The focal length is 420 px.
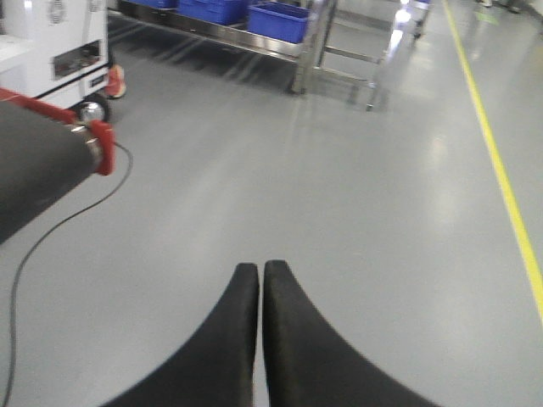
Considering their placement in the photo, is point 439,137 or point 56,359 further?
point 439,137

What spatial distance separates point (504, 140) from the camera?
287.9 cm

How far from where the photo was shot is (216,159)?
2.090 metres

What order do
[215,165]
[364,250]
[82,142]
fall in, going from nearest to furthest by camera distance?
[82,142], [364,250], [215,165]

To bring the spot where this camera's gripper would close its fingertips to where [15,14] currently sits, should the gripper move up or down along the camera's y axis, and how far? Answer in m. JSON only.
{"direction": "up", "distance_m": 0.629}

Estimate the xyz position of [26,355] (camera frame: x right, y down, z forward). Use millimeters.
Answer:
(-627, 457, 1128)

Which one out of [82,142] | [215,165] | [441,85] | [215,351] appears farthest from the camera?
[441,85]

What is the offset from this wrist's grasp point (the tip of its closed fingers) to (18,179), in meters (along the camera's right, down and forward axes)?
(-0.308, -0.037, 0.415)

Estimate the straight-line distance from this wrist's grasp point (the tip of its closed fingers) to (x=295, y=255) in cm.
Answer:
151.7

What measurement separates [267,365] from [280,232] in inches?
63.79

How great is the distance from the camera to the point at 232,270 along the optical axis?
1495 mm

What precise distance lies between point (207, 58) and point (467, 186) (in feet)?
6.740

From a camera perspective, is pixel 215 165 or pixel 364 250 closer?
pixel 364 250

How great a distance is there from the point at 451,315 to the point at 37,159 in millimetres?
1436

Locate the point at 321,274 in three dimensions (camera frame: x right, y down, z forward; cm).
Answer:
(22.2, 33.2, 155.6)

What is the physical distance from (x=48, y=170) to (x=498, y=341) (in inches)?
59.07

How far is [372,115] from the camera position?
112.53 inches

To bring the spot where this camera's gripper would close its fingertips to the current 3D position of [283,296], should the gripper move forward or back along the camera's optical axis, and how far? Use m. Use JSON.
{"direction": "back", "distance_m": 0.026}

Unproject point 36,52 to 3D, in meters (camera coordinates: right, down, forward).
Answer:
(-0.827, -0.489, 1.552)

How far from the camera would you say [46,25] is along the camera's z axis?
61.20 inches

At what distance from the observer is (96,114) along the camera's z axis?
2.050 metres

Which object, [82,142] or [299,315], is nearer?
[299,315]

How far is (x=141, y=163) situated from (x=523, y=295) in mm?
1699

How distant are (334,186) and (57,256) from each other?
1250 mm

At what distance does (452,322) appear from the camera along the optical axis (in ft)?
4.828

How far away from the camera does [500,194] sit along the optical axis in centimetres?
226.2

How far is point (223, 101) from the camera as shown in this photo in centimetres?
267.6
